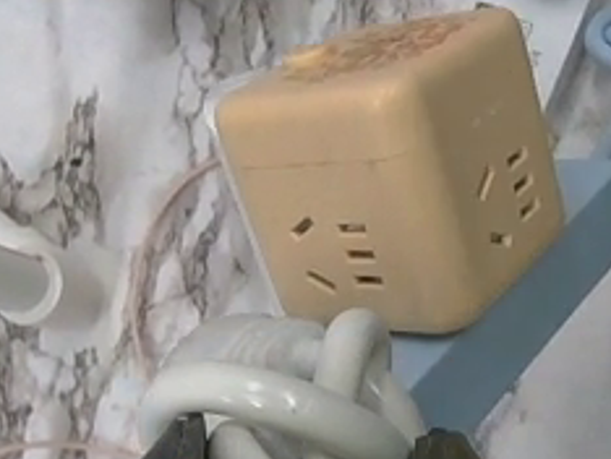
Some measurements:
- Can you estimate how far the light blue power strip at pixel (460,374) is from the beige cube adapter at pixel (392,165)?
A: 5 cm
B: 12 cm
C: 8 cm
- A
- Compared to 3 cm, is the beige cube adapter wider?
A: Yes
B: No
- A
- At what distance from the camera does the beige cube adapter appear?
A: 54 cm
B: 20 cm
C: 87 cm
D: 33 cm
- B
